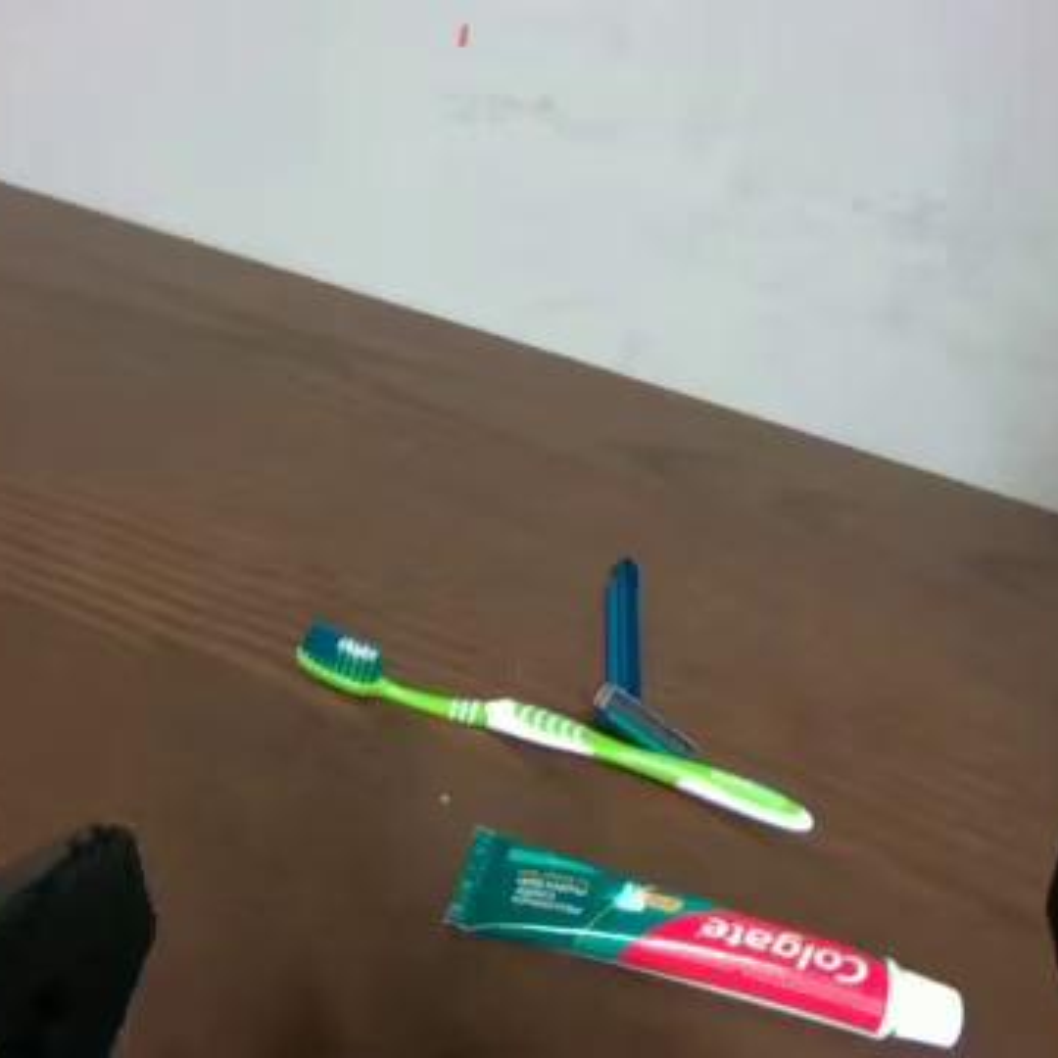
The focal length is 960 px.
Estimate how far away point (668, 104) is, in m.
0.533
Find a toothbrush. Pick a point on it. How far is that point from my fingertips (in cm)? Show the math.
Where the fingertips would meet: at (566, 870), depth ≈ 9.5 cm
Toothbrush: at (339, 656), depth ≈ 32.9 cm
Forward = object depth - fingertip depth = 32.9 - 9.5 = 23.4 cm
Right of the fingertips ≈ -8.1 cm
Down from the fingertips ≈ 0.9 cm
Total distance = √(forward² + right² + down²) = √(23.4² + (-8.1)² + 0.9²) = 24.8 cm
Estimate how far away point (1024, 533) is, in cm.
57.0
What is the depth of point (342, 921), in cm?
25.9
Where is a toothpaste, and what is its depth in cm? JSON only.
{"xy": [533, 897], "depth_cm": 26.8}
